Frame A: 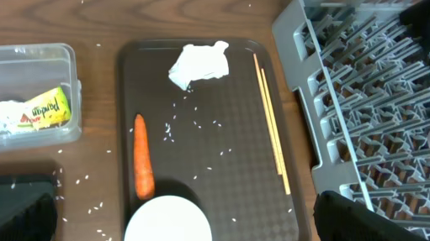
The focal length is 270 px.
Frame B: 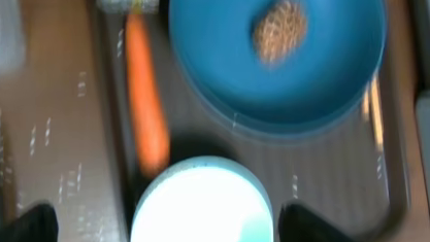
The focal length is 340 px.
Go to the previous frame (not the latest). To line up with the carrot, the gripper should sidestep left.
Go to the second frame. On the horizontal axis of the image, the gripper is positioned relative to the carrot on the right.
